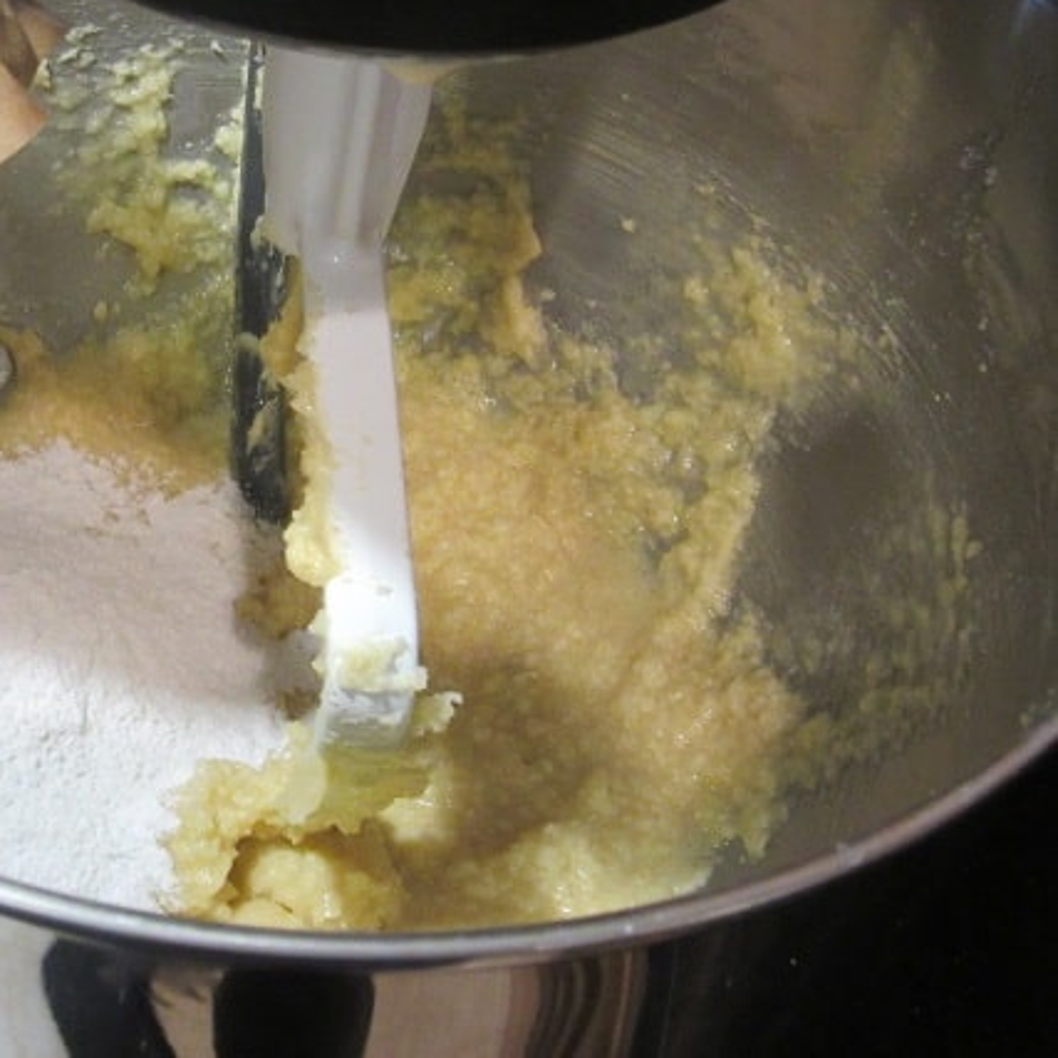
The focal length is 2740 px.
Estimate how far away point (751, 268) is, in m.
0.454
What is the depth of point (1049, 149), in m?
0.392
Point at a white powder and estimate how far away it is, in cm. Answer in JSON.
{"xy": [11, 667], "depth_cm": 44.7}
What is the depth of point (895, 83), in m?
0.417
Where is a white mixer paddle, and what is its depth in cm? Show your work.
Position in the image: (353, 365)
Edge pixels: (328, 58), (377, 747)
Apparent span = sqrt((377 - 328)^2 + (747 - 58)^2) = 691 px
Physical span: about 9.6 cm
Depth = focal length * physical span / apparent span = 2740 * 9.6 / 691 = 38.1 cm
